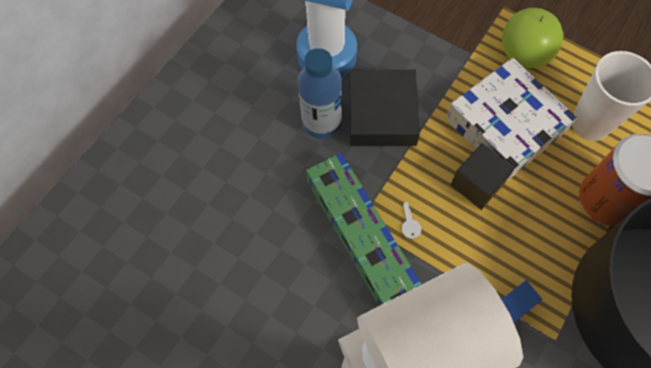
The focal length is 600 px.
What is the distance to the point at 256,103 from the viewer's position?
2.565 feet

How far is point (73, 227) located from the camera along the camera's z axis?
723 mm

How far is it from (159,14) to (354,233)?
1.405 feet

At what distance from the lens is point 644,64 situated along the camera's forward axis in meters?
0.666

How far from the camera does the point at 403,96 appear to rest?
0.741 metres

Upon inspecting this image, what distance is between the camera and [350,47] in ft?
2.530

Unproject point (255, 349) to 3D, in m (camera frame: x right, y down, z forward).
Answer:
(-0.075, 0.180, 0.663)

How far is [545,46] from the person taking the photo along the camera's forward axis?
734 millimetres

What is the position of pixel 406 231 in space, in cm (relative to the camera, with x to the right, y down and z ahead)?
(9.7, 5.6, 70.5)

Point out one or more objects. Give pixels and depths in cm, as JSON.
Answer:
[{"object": "key", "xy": [410, 224], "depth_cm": 70.8}, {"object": "box", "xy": [383, 107], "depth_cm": 73.5}, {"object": "can", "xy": [629, 178], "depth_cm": 60.9}]

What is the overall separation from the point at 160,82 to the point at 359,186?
0.307 metres

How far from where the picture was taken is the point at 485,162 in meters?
0.687

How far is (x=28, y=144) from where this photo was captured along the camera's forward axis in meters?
0.760

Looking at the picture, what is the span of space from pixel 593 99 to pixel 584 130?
65 mm

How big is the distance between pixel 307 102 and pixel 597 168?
1.130 ft
